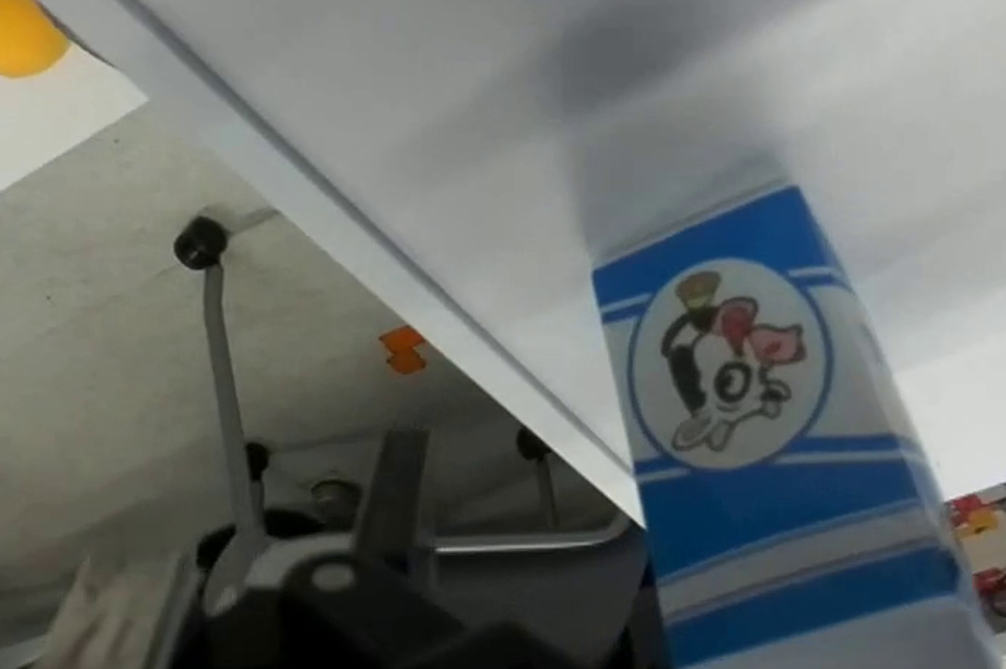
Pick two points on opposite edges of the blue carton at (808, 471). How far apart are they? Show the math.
Actual size ≈ 4.1 cm
Opposite edges: (648, 529), (912, 434)
Apparent size = √((912 − 648)² + (529 − 434)²) = 281 px
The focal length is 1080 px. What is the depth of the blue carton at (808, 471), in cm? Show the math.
Distance from the camera = focal length × actual size / apparent size = 1080 × 4.1 / 281 = 15.8 cm
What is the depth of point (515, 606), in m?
1.111
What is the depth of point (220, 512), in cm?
179.6
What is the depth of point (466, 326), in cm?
21.1
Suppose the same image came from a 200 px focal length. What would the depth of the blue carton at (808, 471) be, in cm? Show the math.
Distance from the camera = focal length × actual size / apparent size = 200 × 4.1 / 281 = 2.9 cm
